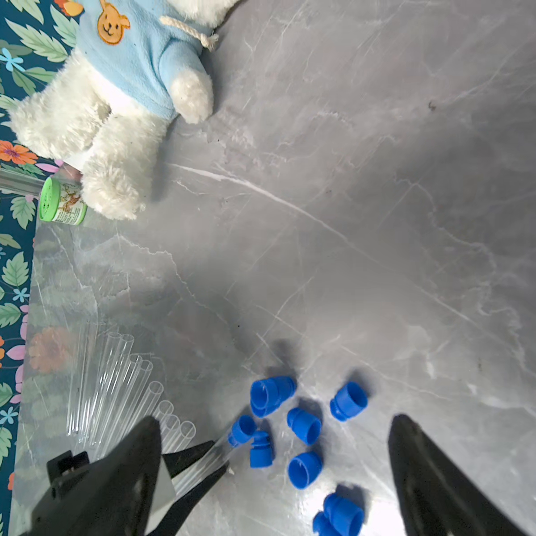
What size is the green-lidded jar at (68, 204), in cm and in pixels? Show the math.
Actual size: about 7.7 cm
Edge pixels: (39, 197), (86, 209)
Size in pixels = sqrt((86 - 39)^2 + (209 - 197)^2) = 49 px
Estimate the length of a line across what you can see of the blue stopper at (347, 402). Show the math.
Actual size: about 2.3 cm
Edge pixels: (333, 415), (363, 390)
Size in pixels = sqrt((363 - 333)^2 + (415 - 390)^2) = 39 px
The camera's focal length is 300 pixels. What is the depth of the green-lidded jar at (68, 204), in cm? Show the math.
Distance from the camera = focal length * actual size / size in pixels = 300 * 7.7 / 49 = 47.1 cm
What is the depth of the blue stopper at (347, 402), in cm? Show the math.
Distance from the camera = focal length * actual size / size in pixels = 300 * 2.3 / 39 = 17.7 cm
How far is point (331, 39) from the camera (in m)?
0.227
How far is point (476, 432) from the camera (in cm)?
14.1
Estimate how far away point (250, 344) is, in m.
0.239
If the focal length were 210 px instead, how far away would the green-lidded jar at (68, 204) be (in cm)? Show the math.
Distance from the camera = focal length * actual size / size in pixels = 210 * 7.7 / 49 = 33.0 cm
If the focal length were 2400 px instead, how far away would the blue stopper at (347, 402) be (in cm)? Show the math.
Distance from the camera = focal length * actual size / size in pixels = 2400 * 2.3 / 39 = 141.5 cm
